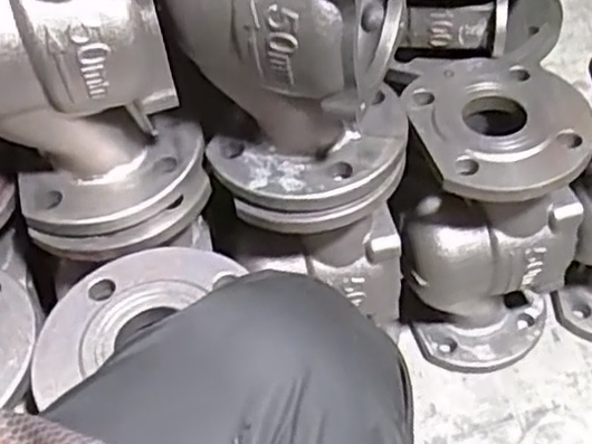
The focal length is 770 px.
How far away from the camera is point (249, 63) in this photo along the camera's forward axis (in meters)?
0.496

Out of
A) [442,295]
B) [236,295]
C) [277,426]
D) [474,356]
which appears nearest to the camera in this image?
[277,426]

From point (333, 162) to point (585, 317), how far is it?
1.219 ft

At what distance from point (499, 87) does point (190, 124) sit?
255 mm

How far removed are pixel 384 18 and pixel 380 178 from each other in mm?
115

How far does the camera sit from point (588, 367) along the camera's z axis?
29.90 inches

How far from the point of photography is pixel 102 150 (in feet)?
1.831

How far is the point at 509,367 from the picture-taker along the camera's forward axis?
759 mm

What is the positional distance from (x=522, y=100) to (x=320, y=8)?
0.248 metres

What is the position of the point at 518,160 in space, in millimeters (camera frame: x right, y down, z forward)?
(170, -47, 581)

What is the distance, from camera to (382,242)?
0.641 metres

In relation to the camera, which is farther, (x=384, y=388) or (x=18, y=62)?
(x=18, y=62)

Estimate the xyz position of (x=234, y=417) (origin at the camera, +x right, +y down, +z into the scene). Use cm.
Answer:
(-2.2, 6.8, 27.0)

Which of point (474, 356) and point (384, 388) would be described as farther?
point (474, 356)

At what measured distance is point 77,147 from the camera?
1.790 ft

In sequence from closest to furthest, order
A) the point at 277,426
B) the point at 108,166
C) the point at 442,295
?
the point at 277,426
the point at 108,166
the point at 442,295

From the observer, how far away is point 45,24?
0.452m

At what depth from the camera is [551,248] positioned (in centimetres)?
66.0

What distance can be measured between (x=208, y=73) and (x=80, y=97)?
0.090m

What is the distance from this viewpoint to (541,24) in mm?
725

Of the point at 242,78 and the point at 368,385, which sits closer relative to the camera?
the point at 368,385

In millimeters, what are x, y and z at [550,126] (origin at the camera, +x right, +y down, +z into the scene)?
(199, -74, 594)

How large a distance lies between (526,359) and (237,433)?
0.559 m
